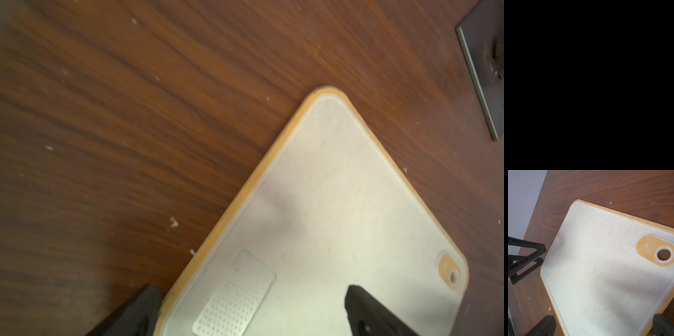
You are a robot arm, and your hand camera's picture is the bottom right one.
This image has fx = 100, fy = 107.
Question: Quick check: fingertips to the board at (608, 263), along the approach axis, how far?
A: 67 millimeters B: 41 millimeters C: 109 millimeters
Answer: A: 67 millimeters

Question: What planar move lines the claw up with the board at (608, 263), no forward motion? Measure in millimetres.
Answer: 13 millimeters right and 18 millimeters up

